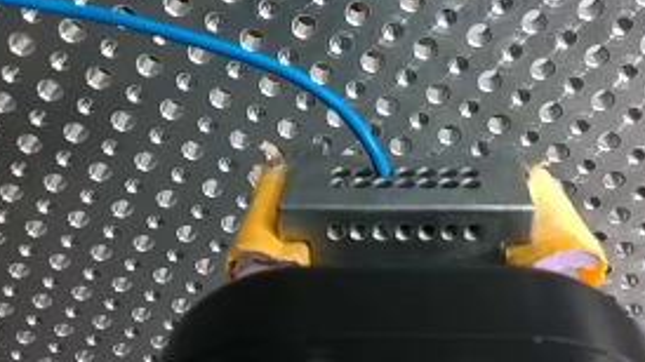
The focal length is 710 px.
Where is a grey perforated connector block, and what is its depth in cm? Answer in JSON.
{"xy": [436, 215], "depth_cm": 11.2}
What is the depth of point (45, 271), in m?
0.315
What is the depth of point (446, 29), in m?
0.255
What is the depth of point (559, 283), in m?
0.085
